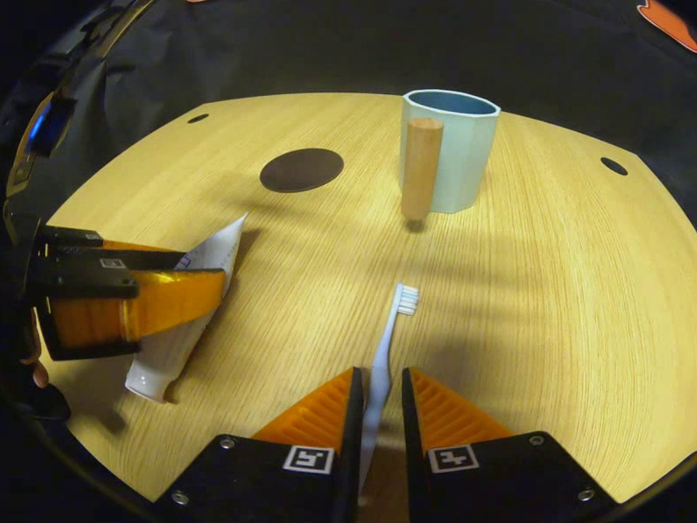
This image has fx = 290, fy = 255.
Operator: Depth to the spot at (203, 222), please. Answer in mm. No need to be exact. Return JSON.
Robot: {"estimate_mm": 261}
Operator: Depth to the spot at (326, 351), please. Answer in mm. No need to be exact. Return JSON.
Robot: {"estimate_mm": 166}
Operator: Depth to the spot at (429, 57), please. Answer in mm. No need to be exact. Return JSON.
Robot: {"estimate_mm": 359}
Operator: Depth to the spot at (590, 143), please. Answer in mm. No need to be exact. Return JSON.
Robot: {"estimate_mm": 339}
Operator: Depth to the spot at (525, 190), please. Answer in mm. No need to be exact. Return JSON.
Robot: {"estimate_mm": 252}
